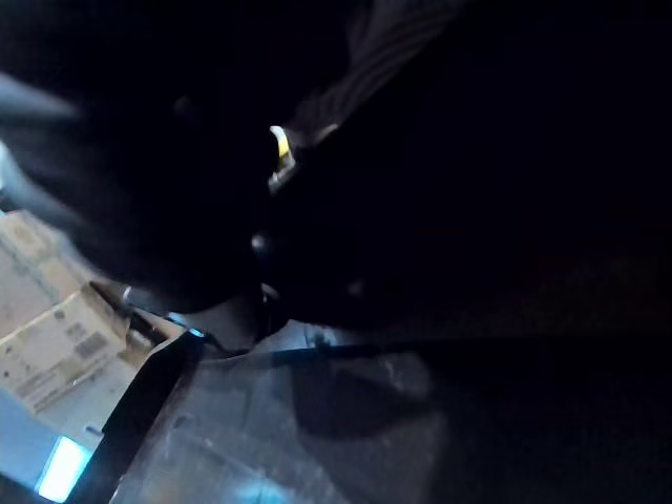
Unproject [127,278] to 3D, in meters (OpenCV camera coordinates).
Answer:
(-0.079, 0.005, 0.136)

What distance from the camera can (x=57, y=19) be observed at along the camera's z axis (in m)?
0.076

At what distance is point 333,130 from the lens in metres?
0.192

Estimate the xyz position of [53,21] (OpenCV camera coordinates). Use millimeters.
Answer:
(-63, -58, 76)

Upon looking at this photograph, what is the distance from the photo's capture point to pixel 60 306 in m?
1.046

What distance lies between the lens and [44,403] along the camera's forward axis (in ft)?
3.509

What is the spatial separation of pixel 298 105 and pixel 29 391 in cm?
137.5

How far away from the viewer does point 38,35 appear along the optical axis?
7.7cm

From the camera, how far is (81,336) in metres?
1.083

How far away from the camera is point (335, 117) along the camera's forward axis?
0.144 metres

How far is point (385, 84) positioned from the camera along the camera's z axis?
16.7cm

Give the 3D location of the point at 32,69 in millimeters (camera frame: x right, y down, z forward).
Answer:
(-72, -49, 81)

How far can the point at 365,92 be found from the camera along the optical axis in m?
0.136
